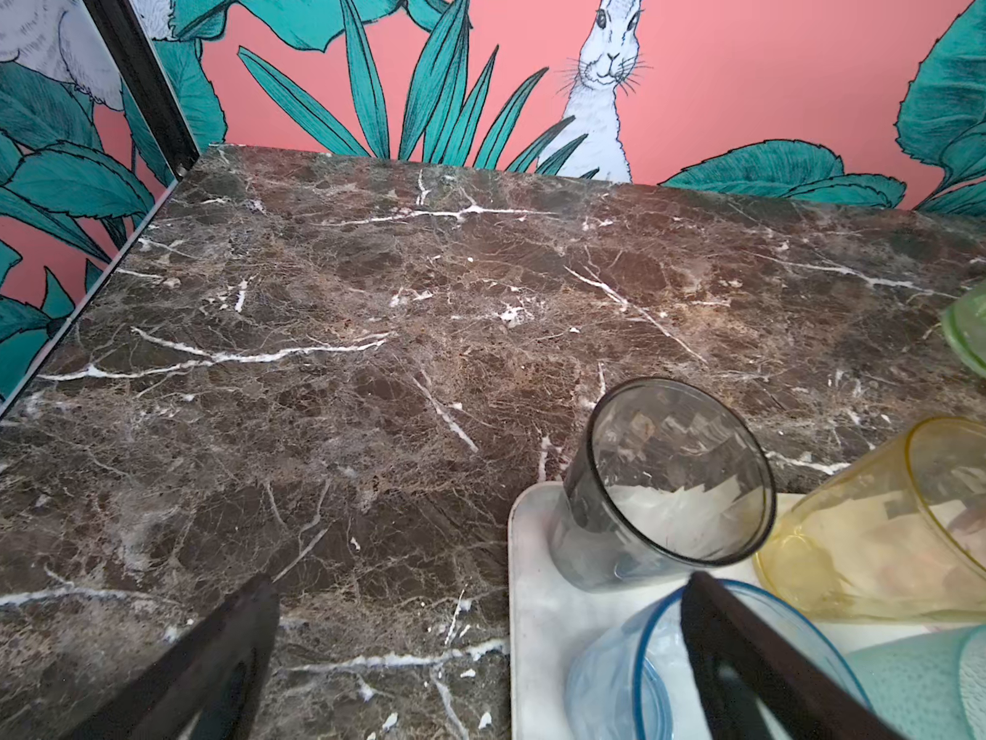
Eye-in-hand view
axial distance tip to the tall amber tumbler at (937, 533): 6 centimetres.
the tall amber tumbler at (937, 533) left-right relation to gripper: Right.
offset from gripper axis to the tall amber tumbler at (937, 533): 20 centimetres right; 6 centimetres down.
